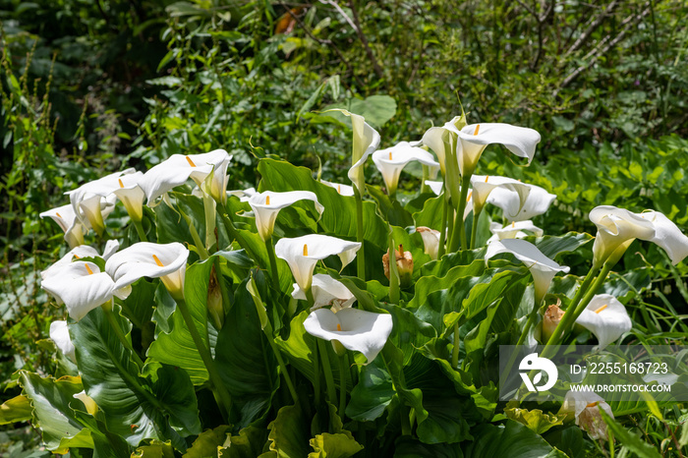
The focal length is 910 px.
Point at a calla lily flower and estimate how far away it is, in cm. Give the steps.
Position in the image: (184, 173)
Edge pixels: (139, 185), (230, 158)
Span in the image = √((230 − 139)² + (185 − 158)²) = 95 px
Actual span ≈ 14.9 cm
Depth = focal length × actual span ÷ span in the image = 910 × 14.9 ÷ 95 = 142.7 cm
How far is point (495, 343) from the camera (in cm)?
153.9
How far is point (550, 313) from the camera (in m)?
1.512
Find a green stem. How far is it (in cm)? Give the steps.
Position in the image: (206, 359)
Edge pixels: (179, 299), (228, 419)
Span in the image = √((228 − 179)² + (419 − 299)²) = 130 px
Actual span ≈ 20.7 cm
Depth = focal length × actual span ÷ span in the image = 910 × 20.7 ÷ 130 = 144.9 cm
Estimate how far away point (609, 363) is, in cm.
156.9
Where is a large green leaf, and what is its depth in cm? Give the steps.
Position in the image: (246, 360)
Edge pixels: (238, 286), (253, 420)
Span in the image = √((253 − 238)² + (420 − 286)²) = 135 px
Actual span ≈ 22.4 cm
Depth = focal length × actual span ÷ span in the image = 910 × 22.4 ÷ 135 = 151.0 cm
